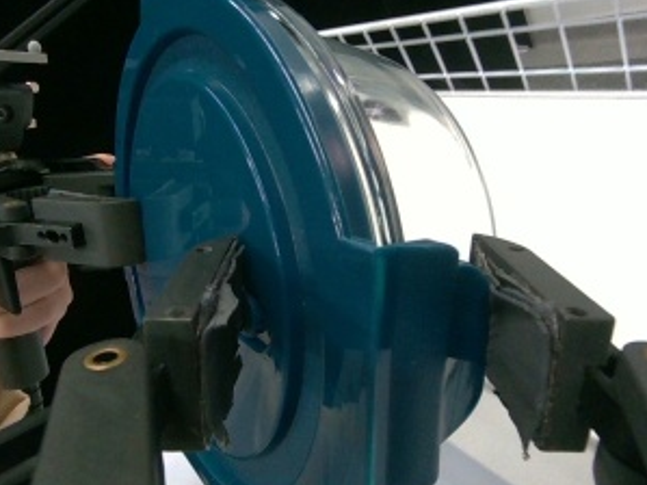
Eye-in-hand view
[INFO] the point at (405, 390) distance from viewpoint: 80 millimeters
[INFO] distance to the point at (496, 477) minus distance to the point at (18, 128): 90 millimeters
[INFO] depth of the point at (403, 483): 82 millimeters
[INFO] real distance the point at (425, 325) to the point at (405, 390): 12 millimeters
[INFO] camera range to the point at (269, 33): 92 millimeters
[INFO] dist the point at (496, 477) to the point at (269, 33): 331 millimeters
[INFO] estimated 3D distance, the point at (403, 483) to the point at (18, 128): 244 millimeters
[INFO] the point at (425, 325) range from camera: 79 millimeters
